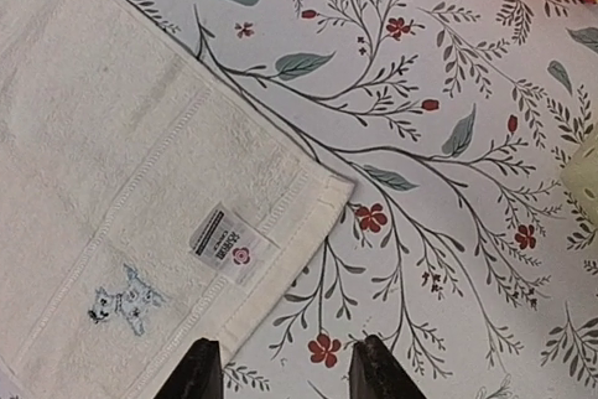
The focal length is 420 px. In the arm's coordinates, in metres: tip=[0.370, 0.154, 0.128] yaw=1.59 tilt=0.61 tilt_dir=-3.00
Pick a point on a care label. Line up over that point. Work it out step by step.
Care label: at (224, 242)
Where the gripper would land: (304, 278)
Offset right in the picture ≈ -0.042 m
Offset up in the picture ≈ 0.020 m
Picture right, in the arm's axes = (cos(yaw), sin(yaw)) = (cos(1.59), sin(1.59)) = (-0.019, 1.000)
Picture up, in the arm's axes = (-sin(yaw), cos(yaw)) = (-1.000, -0.019)
Move = offset right · picture right + offset up · picture up = -0.042 · (-0.019, 1.000) + 0.020 · (-1.000, -0.019) = (-0.019, -0.042) m
New position = tip + move = (0.370, 0.154) + (-0.019, -0.042) = (0.351, 0.112) m
Distance to move = √((-0.019)² + (-0.042)²) = 0.046 m
Lined up already (within 0.02 m)? 0.046 ≥ 0.02, so no
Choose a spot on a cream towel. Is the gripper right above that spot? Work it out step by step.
Cream towel: at (65, 154)
Where the gripper would land: (304, 278)
Offset right in the picture ≈ -0.143 m
Offset up in the picture ≈ 0.069 m
Picture right, in the arm's axes = (cos(yaw), sin(yaw)) = (cos(1.59), sin(1.59)) = (-0.019, 1.000)
Picture up, in the arm's axes = (-sin(yaw), cos(yaw)) = (-1.000, -0.019)
Move = offset right · picture right + offset up · picture up = -0.143 · (-0.019, 1.000) + 0.069 · (-1.000, -0.019) = (-0.066, -0.144) m
New position = tip + move = (0.370, 0.154) + (-0.066, -0.144) = (0.304, 0.010) m
Distance to move = √((-0.066)² + (-0.144)²) = 0.158 m
Lined up (within 0.02 m)? 0.158 ≥ 0.02, so no
